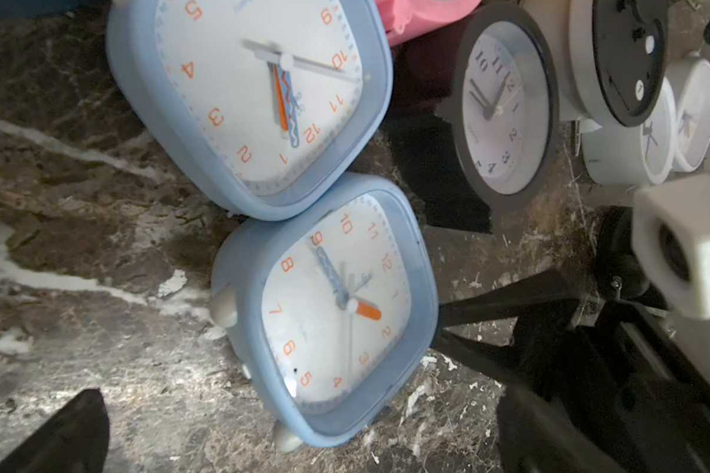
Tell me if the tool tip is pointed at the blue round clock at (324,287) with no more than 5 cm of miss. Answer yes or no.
yes

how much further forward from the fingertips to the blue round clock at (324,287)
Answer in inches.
2.6

